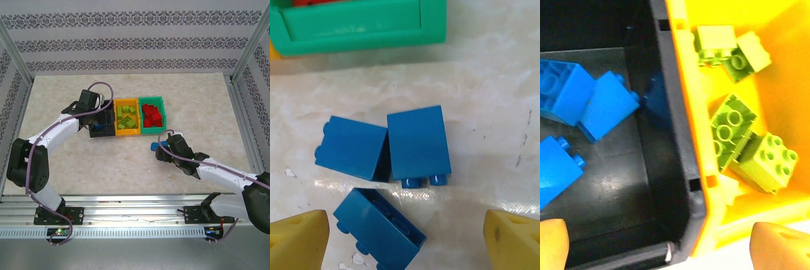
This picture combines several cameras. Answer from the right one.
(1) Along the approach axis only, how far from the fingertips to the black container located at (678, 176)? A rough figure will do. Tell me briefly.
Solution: 51 mm from the fingertips.
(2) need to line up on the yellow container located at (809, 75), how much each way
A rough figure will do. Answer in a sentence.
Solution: Go 112 mm to the right and 28 mm up.
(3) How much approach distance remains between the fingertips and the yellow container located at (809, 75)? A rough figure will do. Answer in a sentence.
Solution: The yellow container located at (809, 75) is 128 mm ahead.
